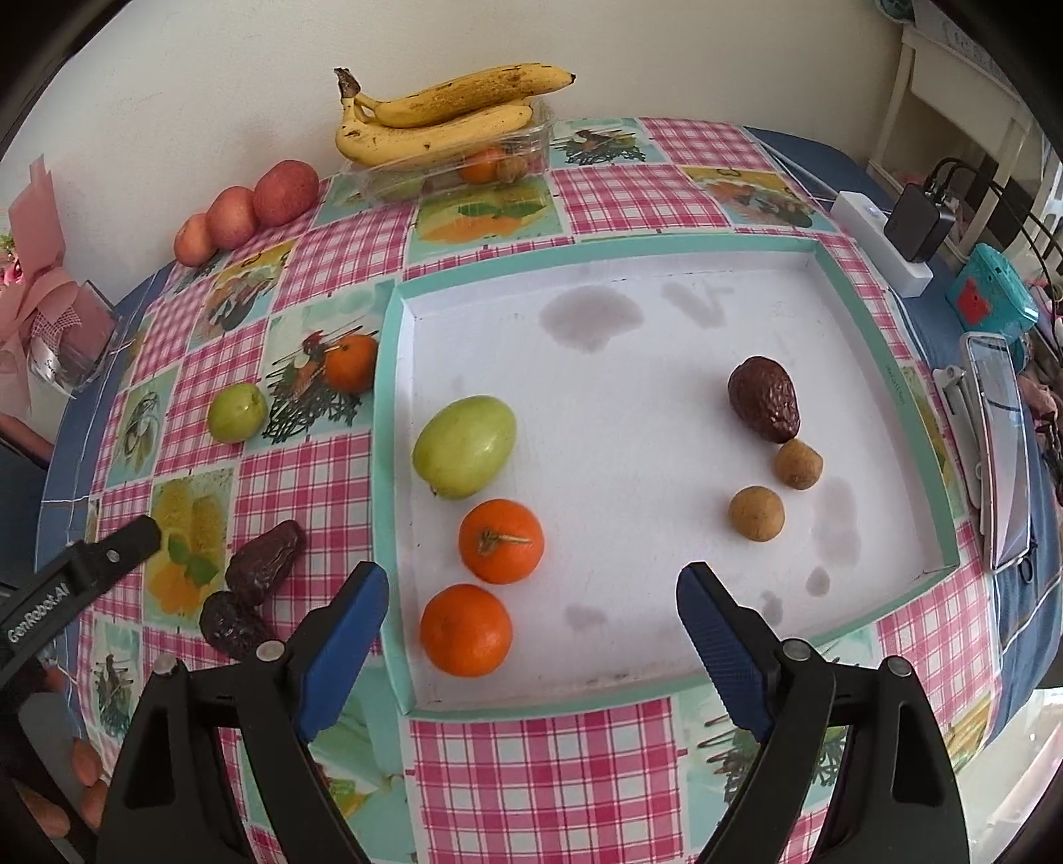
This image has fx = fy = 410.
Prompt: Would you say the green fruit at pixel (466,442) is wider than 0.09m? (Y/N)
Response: N

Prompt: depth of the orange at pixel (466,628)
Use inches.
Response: Looks like 5.6in.

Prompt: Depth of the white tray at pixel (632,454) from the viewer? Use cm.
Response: Its depth is about 19.0cm.

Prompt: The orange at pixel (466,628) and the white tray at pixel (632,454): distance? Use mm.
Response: Close to 109mm.

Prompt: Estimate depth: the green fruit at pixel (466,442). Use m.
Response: 0.164m or so.

